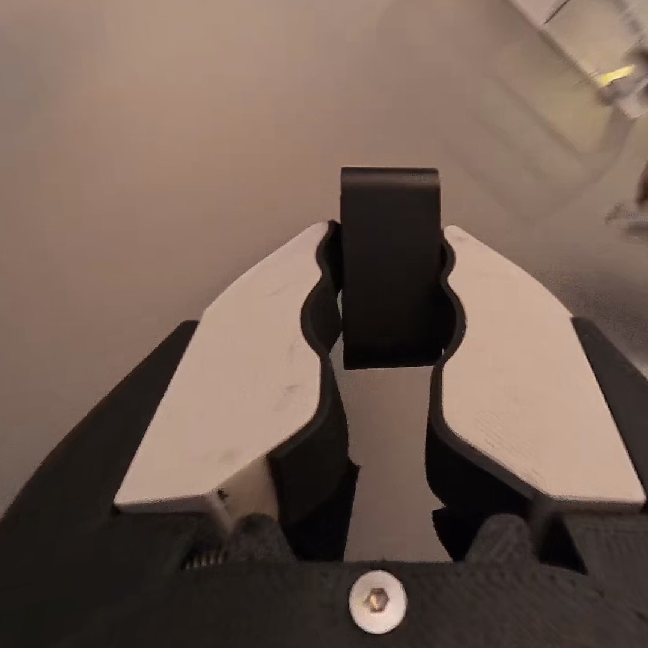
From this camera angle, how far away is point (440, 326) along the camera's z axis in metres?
0.105

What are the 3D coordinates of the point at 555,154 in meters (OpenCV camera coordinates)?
(0.200, -0.146, 0.374)

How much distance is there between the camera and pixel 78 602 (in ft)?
0.204

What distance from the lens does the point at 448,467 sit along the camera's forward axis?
7.3cm

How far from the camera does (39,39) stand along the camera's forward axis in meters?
0.259

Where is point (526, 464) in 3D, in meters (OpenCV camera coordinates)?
(0.029, 0.019, 0.067)

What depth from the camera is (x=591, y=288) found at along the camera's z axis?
35.3 cm

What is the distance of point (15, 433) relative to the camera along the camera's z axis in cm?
22.5

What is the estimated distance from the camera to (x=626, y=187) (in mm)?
397

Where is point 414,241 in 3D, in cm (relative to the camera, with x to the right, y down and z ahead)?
(2.3, -2.0, 11.2)

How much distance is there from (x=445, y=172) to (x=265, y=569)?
320 millimetres

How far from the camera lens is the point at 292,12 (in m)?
0.316

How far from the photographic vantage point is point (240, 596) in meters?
0.056

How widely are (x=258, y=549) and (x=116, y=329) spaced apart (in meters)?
0.202
